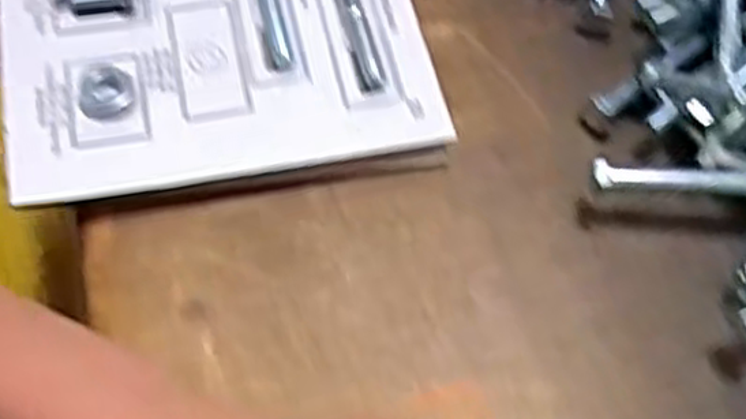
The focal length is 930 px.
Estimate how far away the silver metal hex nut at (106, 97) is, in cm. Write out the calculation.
Endpoints: (77, 93), (135, 93)
Real span ≈ 2.6 cm
Span in pixels = 135 − 77 = 58 px
Distance = focal length × real span / span in pixels = 930 × 2.6 / 58 = 41.7 cm
